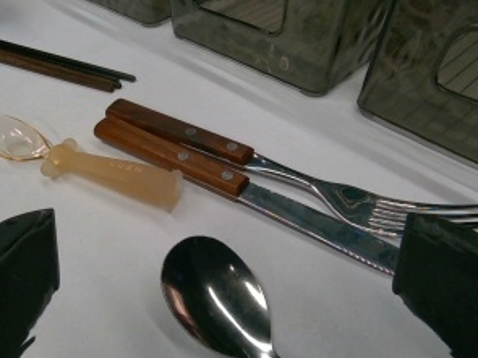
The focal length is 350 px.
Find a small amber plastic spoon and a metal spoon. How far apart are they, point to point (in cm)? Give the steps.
Small amber plastic spoon: at (89, 162), depth ~ 18.8 cm
Metal spoon: at (214, 295), depth ~ 13.0 cm
Difference across the image ~ 8.3 cm
Depth difference = 18.8 - 13.0 = 5.8 cm
Straight-line distance = sqrt(difference across the image**2 + depth difference**2) = sqrt(8.3**2 + 5.8**2) = 10.1 cm
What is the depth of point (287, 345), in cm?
12.9
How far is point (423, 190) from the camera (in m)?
0.171
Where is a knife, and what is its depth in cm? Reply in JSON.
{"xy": [235, 183], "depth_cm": 17.3}
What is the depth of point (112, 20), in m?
0.332
